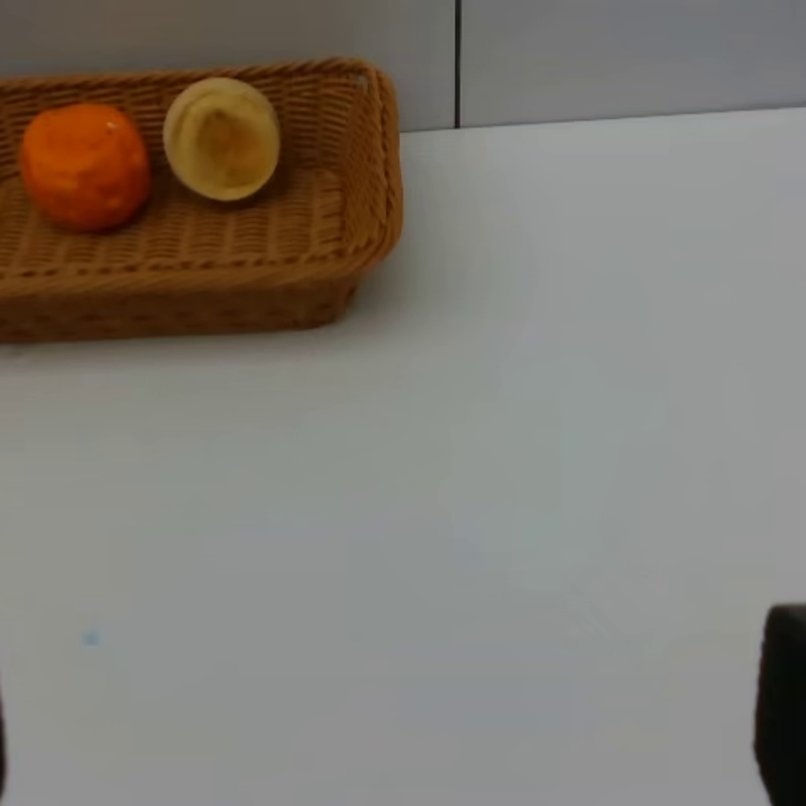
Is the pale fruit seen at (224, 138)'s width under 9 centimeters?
Yes.
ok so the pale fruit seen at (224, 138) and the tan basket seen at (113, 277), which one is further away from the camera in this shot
The pale fruit.
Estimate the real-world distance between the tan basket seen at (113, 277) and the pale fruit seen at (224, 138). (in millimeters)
About 132 millimeters.
